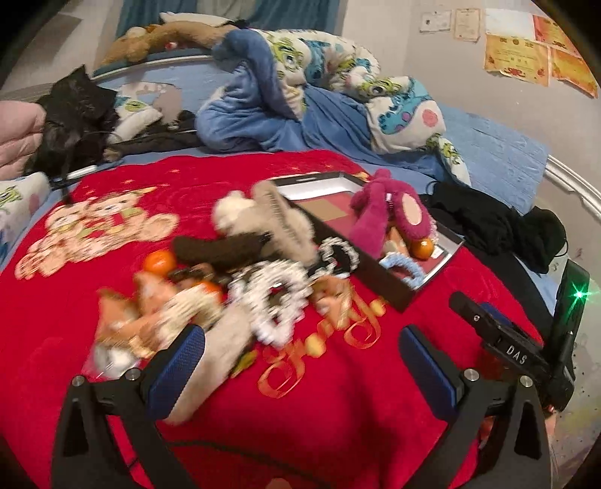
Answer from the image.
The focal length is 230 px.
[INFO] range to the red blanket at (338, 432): 13.6 centimetres
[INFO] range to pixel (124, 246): 26.5 centimetres
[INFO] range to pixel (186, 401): 12.1 centimetres
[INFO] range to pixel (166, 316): 13.8 centimetres
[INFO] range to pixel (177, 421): 11.1 centimetres
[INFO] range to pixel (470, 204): 46.3 centimetres
